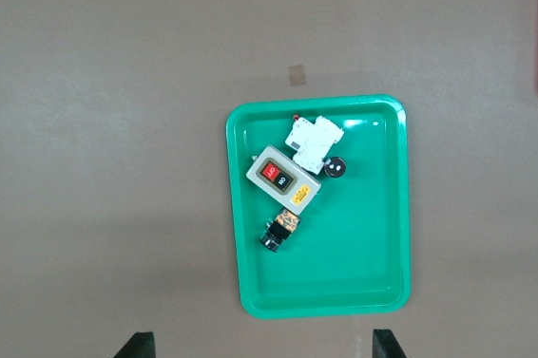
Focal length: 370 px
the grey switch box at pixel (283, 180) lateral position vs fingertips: Right by 0.002 metres.
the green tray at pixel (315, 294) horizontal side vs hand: Right.
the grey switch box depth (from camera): 0.525 metres.
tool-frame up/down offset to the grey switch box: Up by 0.056 metres.
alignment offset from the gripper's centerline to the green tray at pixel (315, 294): Right by 0.052 metres; down by 0.131 metres.
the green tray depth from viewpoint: 0.597 metres.
